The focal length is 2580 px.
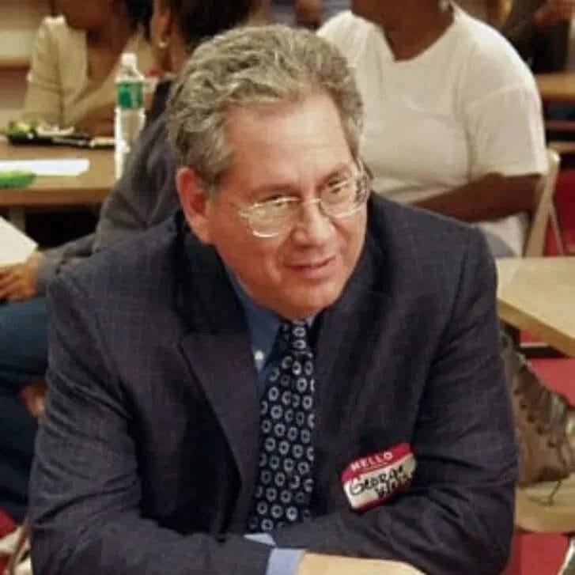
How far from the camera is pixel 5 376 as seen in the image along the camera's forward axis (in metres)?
6.00

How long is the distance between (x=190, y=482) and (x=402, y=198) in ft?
9.38

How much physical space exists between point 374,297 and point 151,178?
1.76m

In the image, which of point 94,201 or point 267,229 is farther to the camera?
point 94,201

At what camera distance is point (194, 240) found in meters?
3.23

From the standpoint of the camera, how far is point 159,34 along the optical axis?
5191 millimetres

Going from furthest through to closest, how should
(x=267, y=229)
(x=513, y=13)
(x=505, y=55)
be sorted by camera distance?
(x=513, y=13) > (x=505, y=55) > (x=267, y=229)

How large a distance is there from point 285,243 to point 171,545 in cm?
39

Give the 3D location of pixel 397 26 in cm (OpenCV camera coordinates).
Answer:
(25, -60, 597)

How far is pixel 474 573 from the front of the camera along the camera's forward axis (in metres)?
3.17

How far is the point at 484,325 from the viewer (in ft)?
10.6

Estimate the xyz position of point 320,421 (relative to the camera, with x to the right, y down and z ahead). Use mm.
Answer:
(41, 164, 3172)

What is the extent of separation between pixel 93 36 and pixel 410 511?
4.97 m

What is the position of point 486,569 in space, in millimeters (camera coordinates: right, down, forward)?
(247, 350, 3195)

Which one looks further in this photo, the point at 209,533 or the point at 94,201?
the point at 94,201

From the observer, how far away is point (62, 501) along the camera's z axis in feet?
9.96

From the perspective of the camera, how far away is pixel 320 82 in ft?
9.27

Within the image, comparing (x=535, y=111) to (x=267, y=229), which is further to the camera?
(x=535, y=111)

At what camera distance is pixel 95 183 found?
6.21m

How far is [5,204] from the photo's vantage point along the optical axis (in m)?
6.20

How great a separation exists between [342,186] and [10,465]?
11.8 feet

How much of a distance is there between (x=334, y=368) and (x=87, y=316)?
314mm

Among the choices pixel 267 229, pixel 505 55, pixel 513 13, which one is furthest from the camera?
pixel 513 13
